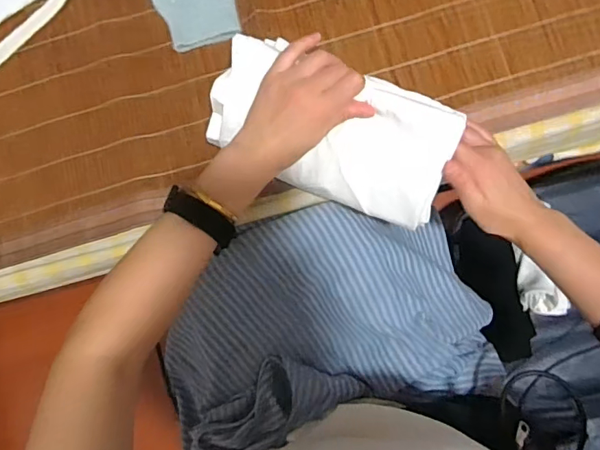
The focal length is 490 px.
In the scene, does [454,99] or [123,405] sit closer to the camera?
[123,405]

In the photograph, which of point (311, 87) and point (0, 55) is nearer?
point (311, 87)

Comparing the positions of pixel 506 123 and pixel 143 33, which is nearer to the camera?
pixel 506 123

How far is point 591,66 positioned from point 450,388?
0.376 metres

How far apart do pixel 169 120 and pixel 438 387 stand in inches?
17.04

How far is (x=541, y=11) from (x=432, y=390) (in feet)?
1.414

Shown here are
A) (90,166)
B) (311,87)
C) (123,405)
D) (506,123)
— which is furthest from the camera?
(90,166)

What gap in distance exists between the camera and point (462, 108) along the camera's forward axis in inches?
20.74

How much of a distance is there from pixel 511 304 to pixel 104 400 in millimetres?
740

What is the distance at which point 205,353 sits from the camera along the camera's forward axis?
54.2 cm

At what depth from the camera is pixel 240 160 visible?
42.7 cm

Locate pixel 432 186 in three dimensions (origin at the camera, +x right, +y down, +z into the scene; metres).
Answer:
(0.123, -0.036, 0.451)

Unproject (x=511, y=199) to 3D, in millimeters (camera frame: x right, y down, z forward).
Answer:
(200, -24, 462)

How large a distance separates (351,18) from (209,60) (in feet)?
0.551

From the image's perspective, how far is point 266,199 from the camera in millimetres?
545

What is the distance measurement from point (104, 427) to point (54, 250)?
0.270 metres

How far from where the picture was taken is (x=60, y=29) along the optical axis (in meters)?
0.588

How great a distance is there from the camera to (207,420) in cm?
52.7

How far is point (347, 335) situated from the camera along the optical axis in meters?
0.550

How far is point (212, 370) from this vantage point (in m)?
0.540

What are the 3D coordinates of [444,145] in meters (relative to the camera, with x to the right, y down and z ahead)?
(0.127, -0.070, 0.430)

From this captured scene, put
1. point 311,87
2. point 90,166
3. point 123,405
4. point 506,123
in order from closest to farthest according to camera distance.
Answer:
point 123,405 → point 311,87 → point 506,123 → point 90,166

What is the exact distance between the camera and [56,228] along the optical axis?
1.825 ft
